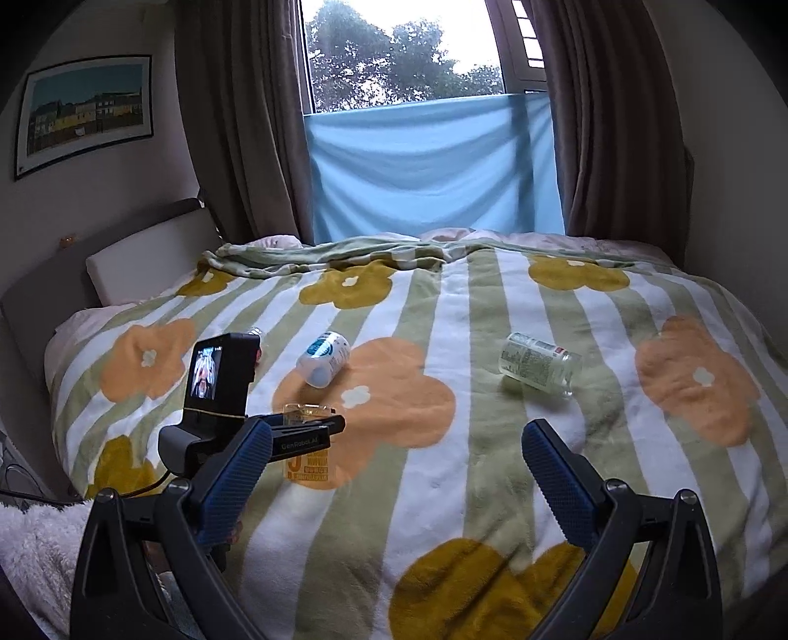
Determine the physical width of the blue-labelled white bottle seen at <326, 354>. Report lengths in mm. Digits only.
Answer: 59
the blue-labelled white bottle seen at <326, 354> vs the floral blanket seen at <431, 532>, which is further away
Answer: blue-labelled white bottle
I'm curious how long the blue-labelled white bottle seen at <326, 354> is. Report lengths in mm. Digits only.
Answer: 92
